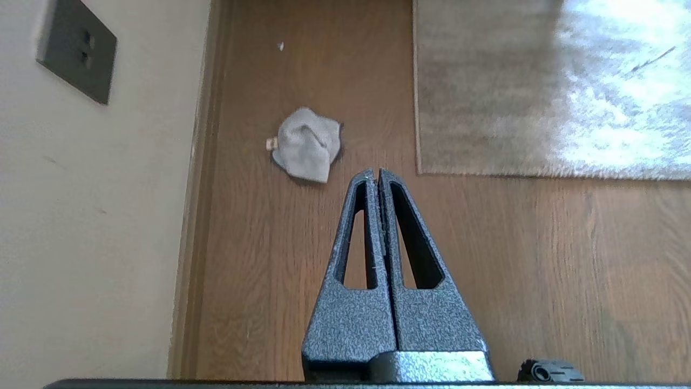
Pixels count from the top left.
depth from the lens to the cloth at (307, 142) It's 64.7 cm away.
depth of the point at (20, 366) It's 29.4 cm away.
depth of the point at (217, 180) It's 68.6 cm away.
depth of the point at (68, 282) It's 34.3 cm away.
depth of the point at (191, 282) It's 60.0 cm away.
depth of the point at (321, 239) It's 67.0 cm away.
